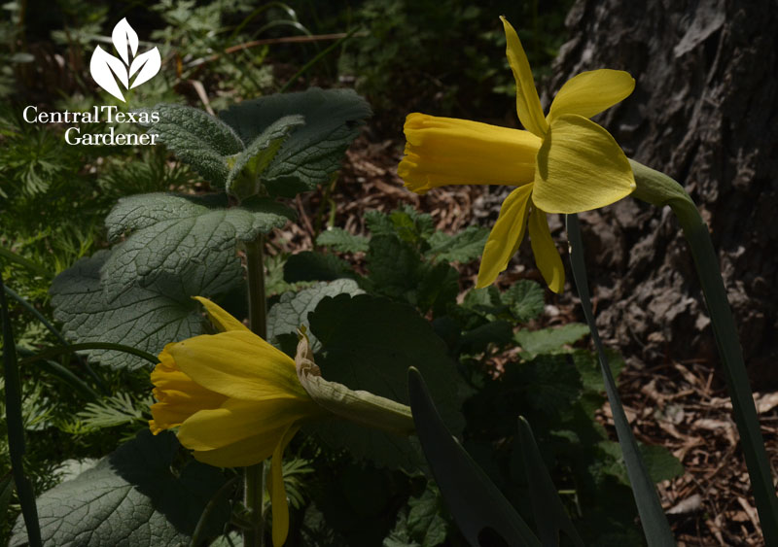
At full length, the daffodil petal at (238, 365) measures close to 4.8 centimeters.
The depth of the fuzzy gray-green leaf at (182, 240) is 40.4 centimeters.
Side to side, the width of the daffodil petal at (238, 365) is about 2.2 centimeters.
